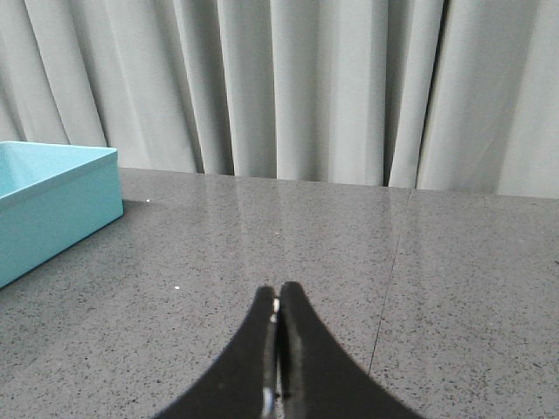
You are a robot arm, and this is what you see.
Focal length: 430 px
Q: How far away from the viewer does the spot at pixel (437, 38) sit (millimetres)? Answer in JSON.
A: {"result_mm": 599}
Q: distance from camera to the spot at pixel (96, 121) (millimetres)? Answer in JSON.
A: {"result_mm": 857}
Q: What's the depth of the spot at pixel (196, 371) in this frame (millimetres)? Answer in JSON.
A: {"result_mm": 356}
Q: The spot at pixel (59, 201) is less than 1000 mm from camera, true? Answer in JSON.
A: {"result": true}
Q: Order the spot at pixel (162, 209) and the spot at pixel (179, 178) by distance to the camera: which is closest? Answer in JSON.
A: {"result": "spot at pixel (162, 209)"}
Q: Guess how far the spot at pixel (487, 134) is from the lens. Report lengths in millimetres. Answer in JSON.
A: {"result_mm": 645}
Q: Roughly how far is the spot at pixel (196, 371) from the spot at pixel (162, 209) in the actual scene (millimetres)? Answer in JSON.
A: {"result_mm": 358}
